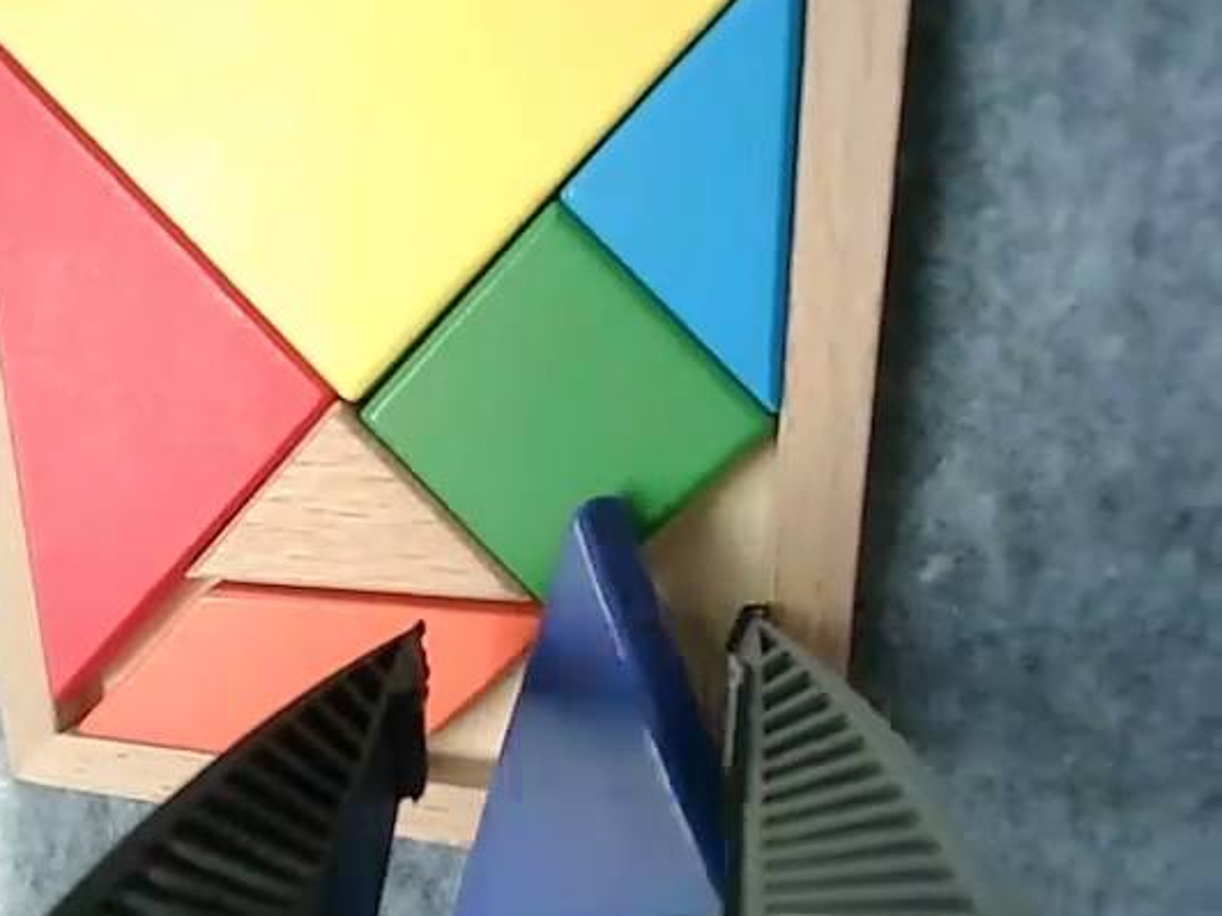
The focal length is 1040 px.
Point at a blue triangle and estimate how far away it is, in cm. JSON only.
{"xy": [682, 192], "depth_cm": 10.9}
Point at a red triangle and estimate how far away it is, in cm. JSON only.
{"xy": [155, 399], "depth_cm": 13.5}
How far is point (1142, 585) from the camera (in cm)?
11.7
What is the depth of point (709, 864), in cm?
11.5
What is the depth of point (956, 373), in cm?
11.6
